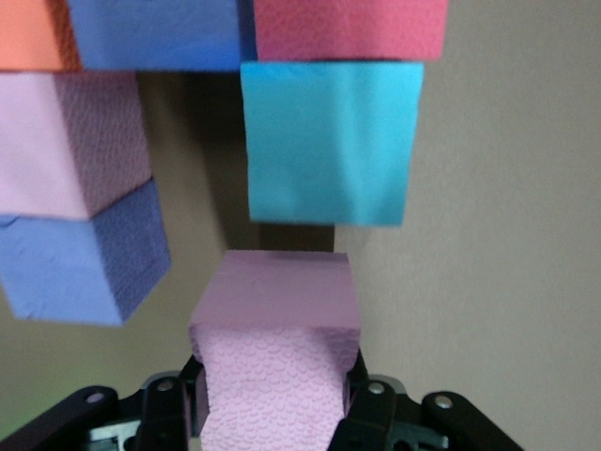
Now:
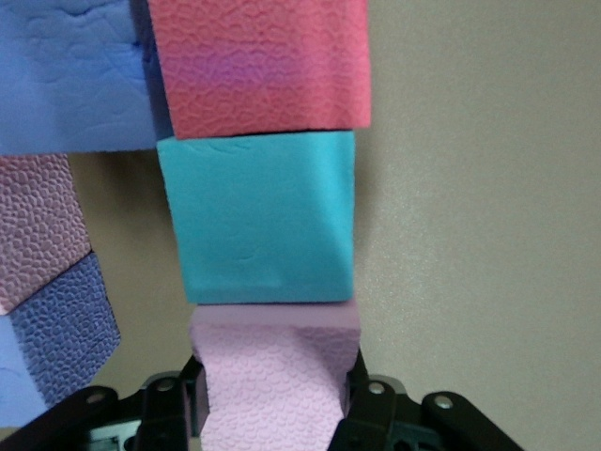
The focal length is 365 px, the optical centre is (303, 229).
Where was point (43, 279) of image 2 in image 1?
[117, 193]
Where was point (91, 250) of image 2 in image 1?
[152, 177]
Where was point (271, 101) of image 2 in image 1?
[351, 30]
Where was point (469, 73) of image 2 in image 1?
[534, 22]
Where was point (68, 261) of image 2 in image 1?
[135, 182]
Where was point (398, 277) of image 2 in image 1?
[437, 224]
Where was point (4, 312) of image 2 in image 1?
[88, 216]
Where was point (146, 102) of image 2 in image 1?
[234, 25]
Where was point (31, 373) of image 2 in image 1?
[105, 276]
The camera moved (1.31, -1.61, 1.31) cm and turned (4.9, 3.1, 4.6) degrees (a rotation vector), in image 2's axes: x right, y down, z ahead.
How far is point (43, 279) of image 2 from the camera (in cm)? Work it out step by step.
In image 1: (117, 193)
Lens distortion: small
With the camera's turn undone = (117, 193) rotated by (-4.9, -3.1, -4.6) degrees = (91, 240)
Parallax in x = 91 − 43 = 48 px
Pixels from centre = 91 − 303 = -212 px
Depth = (focal length × move right − pixels from centre × move ahead) / parallax = (365 × 1.31 − (-212) × 1.31) / 48 = (478.15 − (-277.72)) / 48 = 755.87 / 48 = 15.7 cm
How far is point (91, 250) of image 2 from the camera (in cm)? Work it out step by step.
In image 1: (152, 177)
Lens distortion: small
With the camera's turn undone = (152, 177) rotated by (-4.9, -3.1, -4.6) degrees = (127, 221)
Parallax in x = 127 − 91 = 36 px
Pixels from centre = 127 − 303 = -176 px
Depth = (focal length × move right − pixels from centre × move ahead) / parallax = (365 × 1.31 − (-176) × 1.31) / 36 = (478.15 − (-230.56)) / 36 = 708.71 / 36 = 19.7 cm
